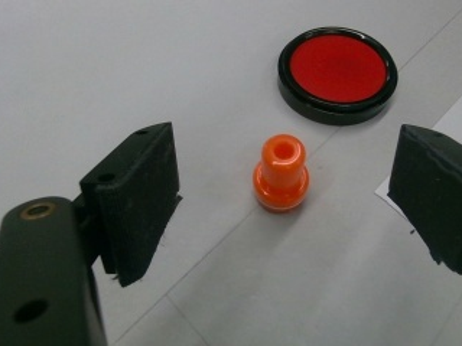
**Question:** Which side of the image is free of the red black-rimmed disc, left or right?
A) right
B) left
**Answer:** B) left

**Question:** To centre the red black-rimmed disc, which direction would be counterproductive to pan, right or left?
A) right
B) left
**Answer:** B) left

